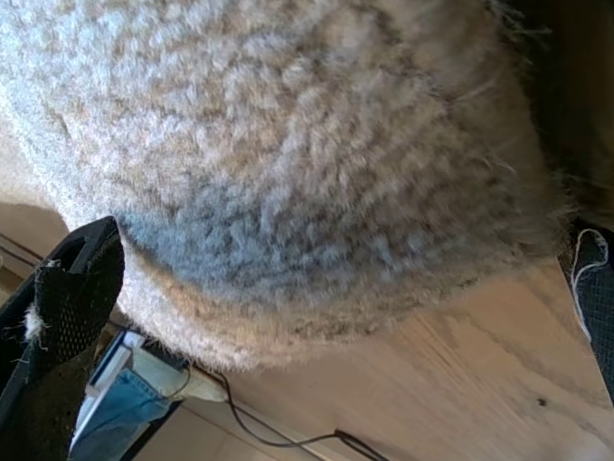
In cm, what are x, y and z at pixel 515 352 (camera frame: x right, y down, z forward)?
(7.8, 4.6, 22.0)

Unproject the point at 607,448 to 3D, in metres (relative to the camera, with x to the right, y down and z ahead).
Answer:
(0.139, 0.101, 0.268)

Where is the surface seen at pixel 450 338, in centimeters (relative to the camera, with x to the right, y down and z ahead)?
(5.9, 4.5, 24.4)

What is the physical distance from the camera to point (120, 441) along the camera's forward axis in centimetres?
156.7

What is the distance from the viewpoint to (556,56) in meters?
0.096

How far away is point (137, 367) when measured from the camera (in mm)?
1488

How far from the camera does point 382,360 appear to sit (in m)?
0.340

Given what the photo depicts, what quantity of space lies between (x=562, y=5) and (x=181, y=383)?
5.065 ft

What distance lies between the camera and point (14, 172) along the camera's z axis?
37.3cm

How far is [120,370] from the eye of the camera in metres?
1.424

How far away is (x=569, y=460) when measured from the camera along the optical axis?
0.324 meters

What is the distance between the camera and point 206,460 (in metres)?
2.688

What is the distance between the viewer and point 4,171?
391 mm
